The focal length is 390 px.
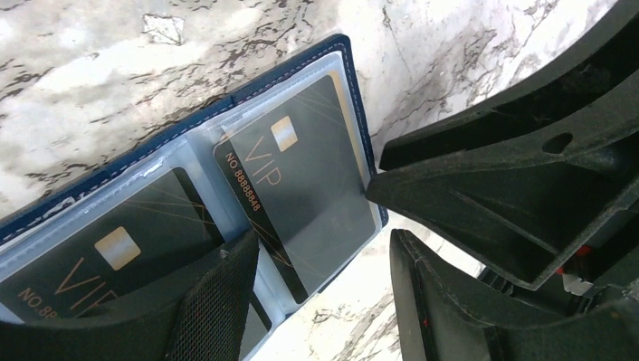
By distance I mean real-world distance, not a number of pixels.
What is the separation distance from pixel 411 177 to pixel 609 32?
87 millimetres

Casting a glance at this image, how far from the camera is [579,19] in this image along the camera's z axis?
0.339 meters

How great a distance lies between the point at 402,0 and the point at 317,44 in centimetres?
5.5

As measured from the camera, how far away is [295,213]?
0.158 meters

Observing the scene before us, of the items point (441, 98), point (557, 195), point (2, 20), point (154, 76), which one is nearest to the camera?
point (2, 20)

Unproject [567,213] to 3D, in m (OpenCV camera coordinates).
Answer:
(0.093, 0.013, 0.140)

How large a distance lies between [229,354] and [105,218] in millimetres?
52

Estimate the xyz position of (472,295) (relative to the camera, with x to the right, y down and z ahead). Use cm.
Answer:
(3.2, 2.4, 8.1)

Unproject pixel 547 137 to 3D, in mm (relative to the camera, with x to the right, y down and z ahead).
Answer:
(76, -14, 126)

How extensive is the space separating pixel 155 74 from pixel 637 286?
372mm

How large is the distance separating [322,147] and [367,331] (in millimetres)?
137

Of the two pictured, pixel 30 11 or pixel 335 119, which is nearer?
pixel 30 11

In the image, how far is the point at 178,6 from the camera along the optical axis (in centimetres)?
11.7

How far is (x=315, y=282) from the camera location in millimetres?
176

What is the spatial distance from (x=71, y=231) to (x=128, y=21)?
0.059 metres

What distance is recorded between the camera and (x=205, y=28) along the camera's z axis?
12.4 cm

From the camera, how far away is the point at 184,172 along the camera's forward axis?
0.125m

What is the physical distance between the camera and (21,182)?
104mm

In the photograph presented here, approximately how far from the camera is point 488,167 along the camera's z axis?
0.459 feet

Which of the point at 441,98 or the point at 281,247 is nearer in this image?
the point at 281,247

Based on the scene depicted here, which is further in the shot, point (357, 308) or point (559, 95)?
point (357, 308)

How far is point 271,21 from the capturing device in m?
0.138

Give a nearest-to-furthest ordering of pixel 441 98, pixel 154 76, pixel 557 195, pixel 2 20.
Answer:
pixel 2 20, pixel 154 76, pixel 557 195, pixel 441 98
